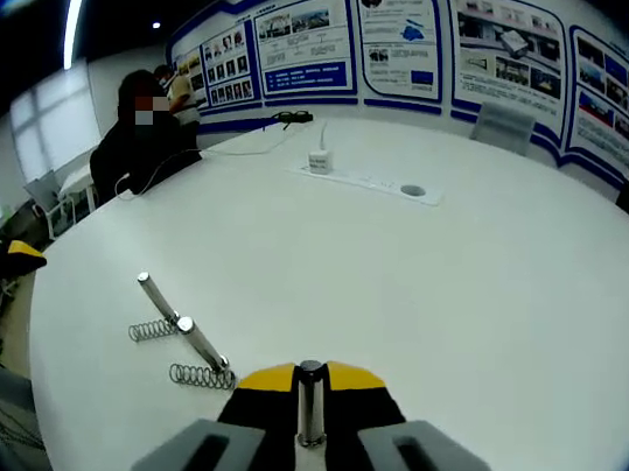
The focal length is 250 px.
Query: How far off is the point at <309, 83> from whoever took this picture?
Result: 214.3 cm
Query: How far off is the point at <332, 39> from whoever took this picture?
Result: 171.4 cm
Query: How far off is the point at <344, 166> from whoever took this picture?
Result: 47.0 cm
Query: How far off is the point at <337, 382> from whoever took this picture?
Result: 7.9 cm
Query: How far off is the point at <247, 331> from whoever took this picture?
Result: 18.6 cm
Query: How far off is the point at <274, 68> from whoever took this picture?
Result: 222.6 cm
